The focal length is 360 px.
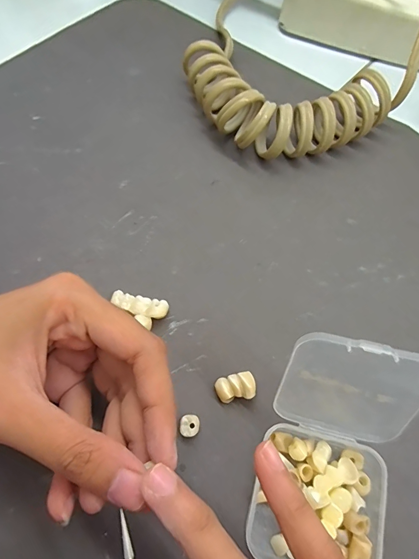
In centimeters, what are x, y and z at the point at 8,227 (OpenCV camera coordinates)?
(-13.0, -3.3, 23.7)

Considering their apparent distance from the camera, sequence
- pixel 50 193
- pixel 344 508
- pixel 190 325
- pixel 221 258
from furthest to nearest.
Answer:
pixel 50 193, pixel 221 258, pixel 190 325, pixel 344 508

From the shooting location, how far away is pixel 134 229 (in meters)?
0.238

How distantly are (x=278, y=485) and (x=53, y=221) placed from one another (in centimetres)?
20.6

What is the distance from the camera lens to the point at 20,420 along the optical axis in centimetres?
12.3

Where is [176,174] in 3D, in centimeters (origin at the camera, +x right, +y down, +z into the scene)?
(-2.3, -7.4, 25.7)

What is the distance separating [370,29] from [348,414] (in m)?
0.312

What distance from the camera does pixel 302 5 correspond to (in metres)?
0.312

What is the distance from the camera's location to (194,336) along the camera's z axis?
200mm

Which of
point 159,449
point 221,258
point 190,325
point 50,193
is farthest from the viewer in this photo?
point 50,193

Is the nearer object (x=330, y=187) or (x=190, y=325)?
(x=190, y=325)

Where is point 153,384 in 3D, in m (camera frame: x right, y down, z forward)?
(-0.021, 0.040, 0.134)

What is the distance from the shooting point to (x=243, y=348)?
198mm

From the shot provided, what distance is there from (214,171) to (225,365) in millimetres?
139

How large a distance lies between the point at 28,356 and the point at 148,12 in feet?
1.119

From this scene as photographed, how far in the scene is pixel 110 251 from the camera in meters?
0.230

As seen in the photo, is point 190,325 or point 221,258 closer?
point 190,325

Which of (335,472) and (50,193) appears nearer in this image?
(335,472)

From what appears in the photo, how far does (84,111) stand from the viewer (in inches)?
11.03

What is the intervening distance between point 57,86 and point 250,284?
22.6cm

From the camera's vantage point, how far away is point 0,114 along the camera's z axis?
0.275m

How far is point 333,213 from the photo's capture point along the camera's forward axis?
0.779ft

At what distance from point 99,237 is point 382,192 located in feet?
0.627
